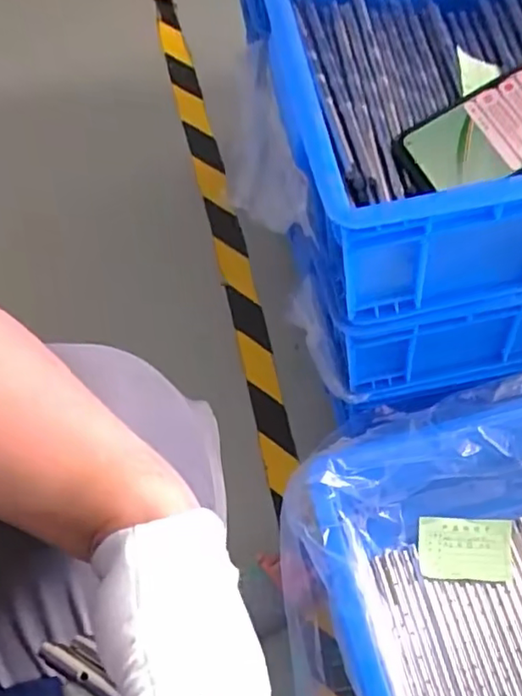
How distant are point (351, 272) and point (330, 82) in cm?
14.9

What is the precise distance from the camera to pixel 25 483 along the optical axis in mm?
246

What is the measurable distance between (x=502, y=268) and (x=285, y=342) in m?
0.387

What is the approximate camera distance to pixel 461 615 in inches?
19.77

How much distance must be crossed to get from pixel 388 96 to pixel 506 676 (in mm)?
497

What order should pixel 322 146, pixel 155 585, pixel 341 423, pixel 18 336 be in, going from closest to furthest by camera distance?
pixel 155 585 → pixel 18 336 → pixel 322 146 → pixel 341 423

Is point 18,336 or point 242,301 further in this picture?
point 242,301

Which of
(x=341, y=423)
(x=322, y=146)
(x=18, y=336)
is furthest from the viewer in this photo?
(x=341, y=423)

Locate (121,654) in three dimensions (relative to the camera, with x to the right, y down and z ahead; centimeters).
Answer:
(-4.8, 10.4, 18.7)

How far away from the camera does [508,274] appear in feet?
1.439

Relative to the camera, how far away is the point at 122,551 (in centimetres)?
21.5

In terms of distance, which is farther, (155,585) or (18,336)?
(18,336)

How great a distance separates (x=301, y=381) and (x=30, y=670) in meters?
0.551

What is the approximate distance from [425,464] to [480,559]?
4.96 inches

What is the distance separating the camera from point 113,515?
23.1cm

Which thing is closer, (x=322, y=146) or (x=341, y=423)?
(x=322, y=146)

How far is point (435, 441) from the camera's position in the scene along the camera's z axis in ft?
1.642

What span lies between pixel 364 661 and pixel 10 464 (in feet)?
1.041

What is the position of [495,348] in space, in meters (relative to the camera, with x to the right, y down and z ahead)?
(0.210, 0.004, 0.516)

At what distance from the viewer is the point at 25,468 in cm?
24.6

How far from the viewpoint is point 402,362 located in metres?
0.528

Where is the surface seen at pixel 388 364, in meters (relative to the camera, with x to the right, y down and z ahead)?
(0.116, 0.021, 0.529)

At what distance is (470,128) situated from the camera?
0.443m
